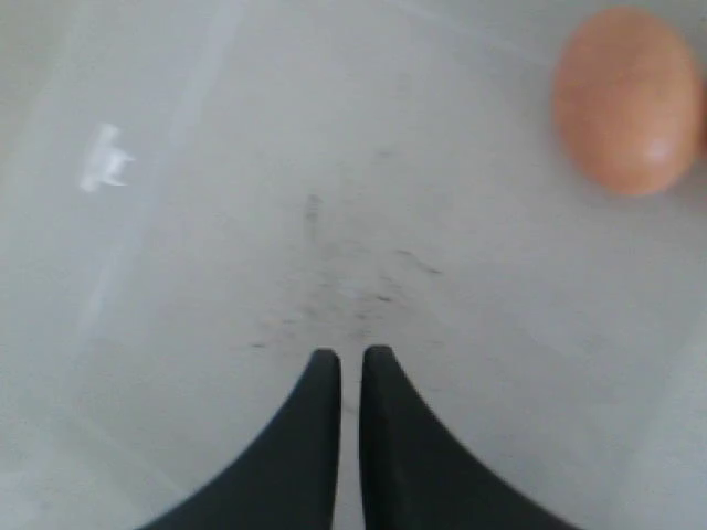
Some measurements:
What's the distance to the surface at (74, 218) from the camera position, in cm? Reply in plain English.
The camera is separated from the surface at (74, 218) by 25.6 cm.
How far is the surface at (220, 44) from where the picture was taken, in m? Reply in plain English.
From the viewpoint of this photo, the surface at (220, 44) is 0.240 m away.
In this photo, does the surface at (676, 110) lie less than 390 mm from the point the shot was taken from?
Yes.
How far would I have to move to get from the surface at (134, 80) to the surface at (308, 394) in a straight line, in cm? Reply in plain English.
Measured point to point, the surface at (134, 80) and the surface at (308, 394) are 20.7 cm apart.
